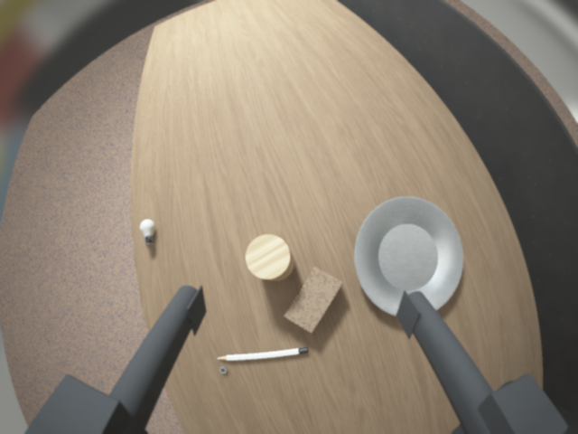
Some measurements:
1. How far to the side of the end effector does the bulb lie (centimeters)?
Left: 23.4 cm
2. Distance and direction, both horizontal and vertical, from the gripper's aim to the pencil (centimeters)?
Left: 4.0 cm / down: 17.9 cm
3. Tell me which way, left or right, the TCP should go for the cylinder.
Left
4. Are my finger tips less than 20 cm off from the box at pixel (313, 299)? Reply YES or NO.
YES
